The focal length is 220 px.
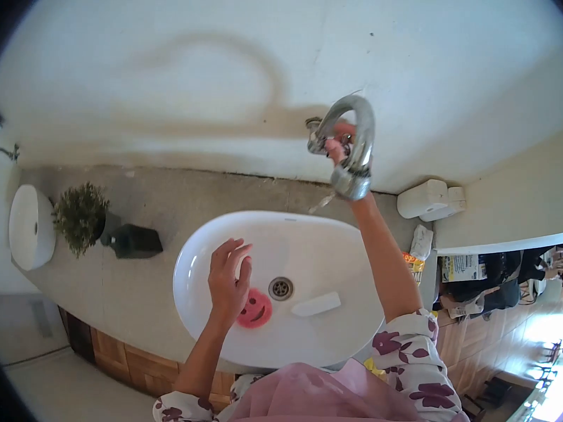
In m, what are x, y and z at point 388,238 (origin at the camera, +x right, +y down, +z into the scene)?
(0.172, 0.045, 0.317)

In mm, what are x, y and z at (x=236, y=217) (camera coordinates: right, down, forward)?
(-97, 15, 463)

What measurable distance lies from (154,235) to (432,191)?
0.77 metres

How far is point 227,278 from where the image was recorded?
0.34 meters

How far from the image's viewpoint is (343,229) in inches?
18.55

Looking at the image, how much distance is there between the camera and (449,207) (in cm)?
45.0

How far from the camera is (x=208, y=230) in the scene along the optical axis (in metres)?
0.45

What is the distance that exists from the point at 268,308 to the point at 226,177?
1.230 feet

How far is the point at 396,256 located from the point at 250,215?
0.31 metres

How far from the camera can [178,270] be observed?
0.41 meters

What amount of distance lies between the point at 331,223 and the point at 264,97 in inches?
11.84

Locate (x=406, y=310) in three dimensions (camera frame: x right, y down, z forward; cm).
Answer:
(20.5, 16.7, 29.0)

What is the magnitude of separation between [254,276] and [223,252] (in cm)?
17.7

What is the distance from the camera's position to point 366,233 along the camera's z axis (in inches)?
13.64

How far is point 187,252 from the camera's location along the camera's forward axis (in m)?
0.42

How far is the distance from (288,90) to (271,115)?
74 millimetres

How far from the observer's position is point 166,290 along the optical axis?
50.7cm

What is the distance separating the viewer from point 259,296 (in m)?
0.48
